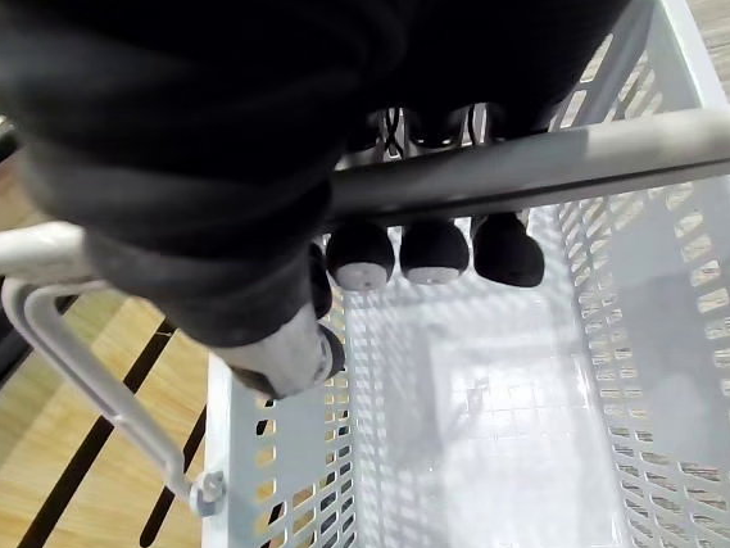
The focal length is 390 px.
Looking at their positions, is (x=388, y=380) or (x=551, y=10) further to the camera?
(x=388, y=380)

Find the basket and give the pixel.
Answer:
(672,392)

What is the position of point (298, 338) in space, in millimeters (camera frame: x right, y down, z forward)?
(-13, 13, 77)

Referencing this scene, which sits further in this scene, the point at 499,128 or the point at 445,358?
the point at 445,358

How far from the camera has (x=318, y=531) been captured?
0.804 feet

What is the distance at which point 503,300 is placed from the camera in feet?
1.129

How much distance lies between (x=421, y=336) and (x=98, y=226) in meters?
0.314

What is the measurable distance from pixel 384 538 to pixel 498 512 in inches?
3.63

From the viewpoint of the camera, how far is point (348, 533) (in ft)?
0.932

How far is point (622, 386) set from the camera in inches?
10.69

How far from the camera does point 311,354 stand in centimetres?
8.4

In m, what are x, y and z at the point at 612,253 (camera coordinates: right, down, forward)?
(0.169, -0.014, 0.270)

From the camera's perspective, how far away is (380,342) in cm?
34.9

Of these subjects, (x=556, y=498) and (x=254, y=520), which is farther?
(x=556, y=498)

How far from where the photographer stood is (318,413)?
0.898 feet

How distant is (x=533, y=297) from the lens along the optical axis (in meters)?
0.339

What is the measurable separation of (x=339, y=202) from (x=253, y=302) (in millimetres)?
33

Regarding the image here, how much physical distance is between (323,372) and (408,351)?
0.259 meters
